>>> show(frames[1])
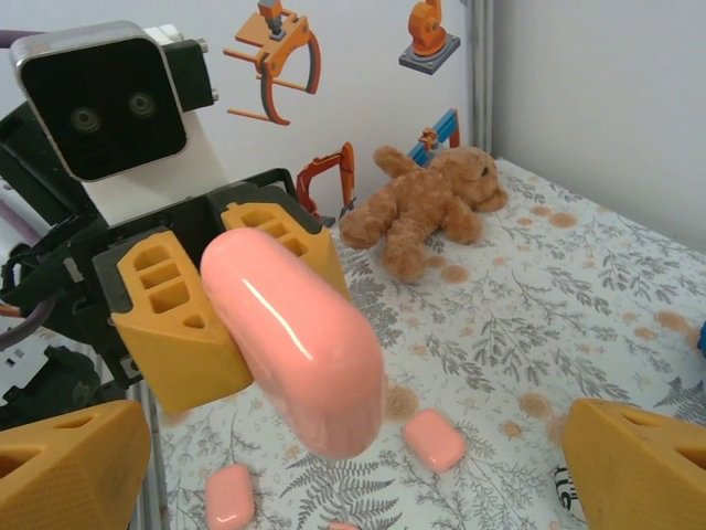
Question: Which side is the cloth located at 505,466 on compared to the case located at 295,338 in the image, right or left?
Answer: right

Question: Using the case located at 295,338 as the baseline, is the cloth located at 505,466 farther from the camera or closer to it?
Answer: farther

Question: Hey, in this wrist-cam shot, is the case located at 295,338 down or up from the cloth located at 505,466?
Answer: up

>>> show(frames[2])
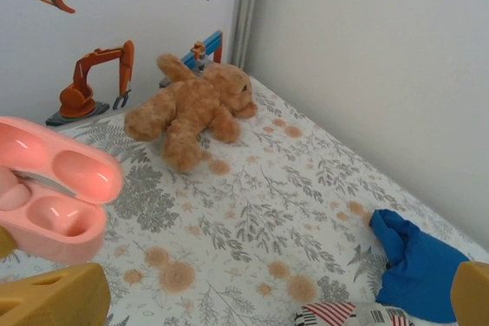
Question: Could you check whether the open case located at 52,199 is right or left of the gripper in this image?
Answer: left

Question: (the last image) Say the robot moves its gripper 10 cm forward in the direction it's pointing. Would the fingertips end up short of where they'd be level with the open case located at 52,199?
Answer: No.

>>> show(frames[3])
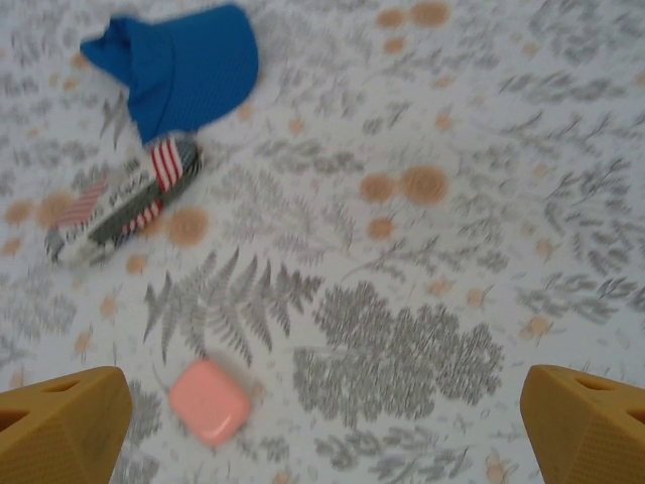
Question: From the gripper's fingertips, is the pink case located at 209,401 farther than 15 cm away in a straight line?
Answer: Yes.

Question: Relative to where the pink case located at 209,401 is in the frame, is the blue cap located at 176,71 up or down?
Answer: up

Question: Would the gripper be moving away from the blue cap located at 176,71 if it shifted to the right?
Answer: Yes.

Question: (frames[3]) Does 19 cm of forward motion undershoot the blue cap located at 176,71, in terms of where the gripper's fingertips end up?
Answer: Yes.

